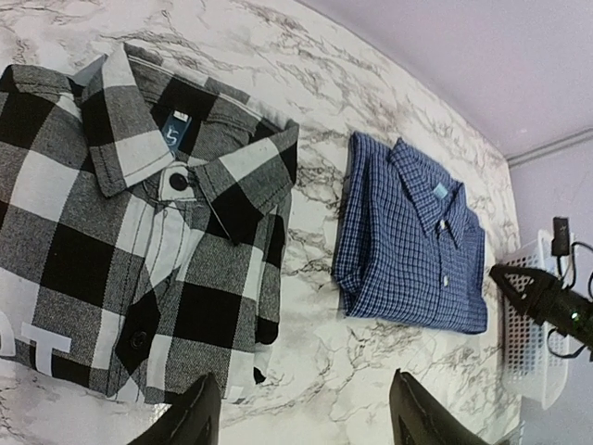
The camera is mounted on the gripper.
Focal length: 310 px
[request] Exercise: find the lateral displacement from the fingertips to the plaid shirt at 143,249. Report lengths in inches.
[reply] left by 3.6 in
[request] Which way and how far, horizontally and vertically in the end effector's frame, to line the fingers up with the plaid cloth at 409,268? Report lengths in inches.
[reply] right by 4.6 in; down by 3.6 in
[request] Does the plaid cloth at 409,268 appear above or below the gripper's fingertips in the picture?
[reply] above
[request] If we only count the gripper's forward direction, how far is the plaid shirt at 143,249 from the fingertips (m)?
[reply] 0.081 m
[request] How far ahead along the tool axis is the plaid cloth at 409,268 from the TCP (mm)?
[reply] 223 mm
